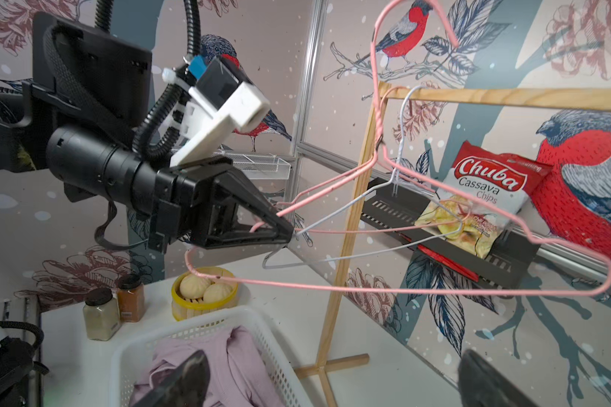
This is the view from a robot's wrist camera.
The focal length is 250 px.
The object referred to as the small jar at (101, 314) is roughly 11.3 cm long.
